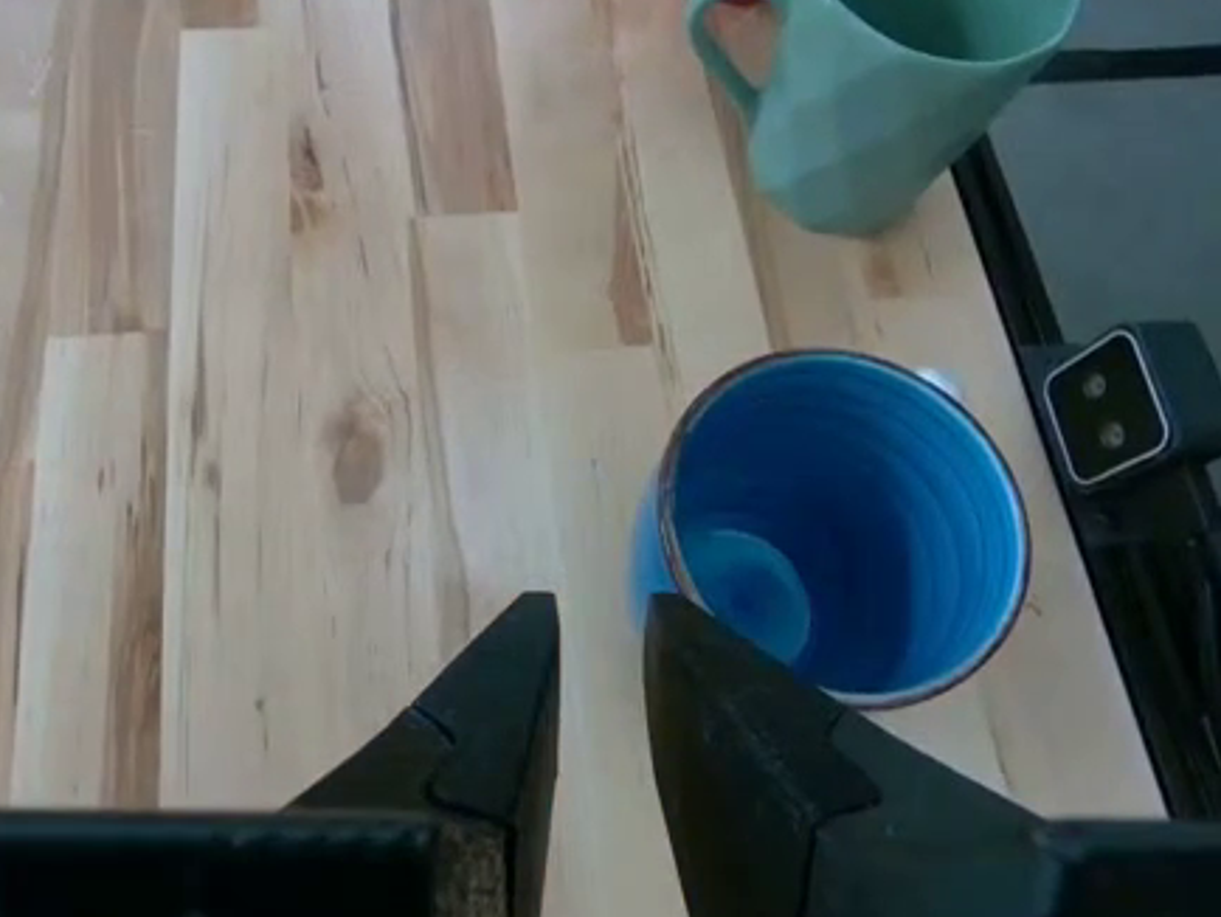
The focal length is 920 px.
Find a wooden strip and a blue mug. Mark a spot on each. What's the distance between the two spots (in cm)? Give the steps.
Wooden strip: pixel (88, 648), depth ~ 28.8 cm
Blue mug: pixel (834, 527), depth ~ 27.8 cm
Difference across the image ~ 23.6 cm
Depth difference = 28.8 - 27.8 = 1.0 cm
Distance = sqrt(difference across the image**2 + depth difference**2) = sqrt(23.6**2 + 1.0**2) = 23.6 cm
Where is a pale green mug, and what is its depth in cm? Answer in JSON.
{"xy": [946, 9], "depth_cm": 32.5}
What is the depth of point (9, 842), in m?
0.034
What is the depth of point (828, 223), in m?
0.357
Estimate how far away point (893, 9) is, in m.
0.330
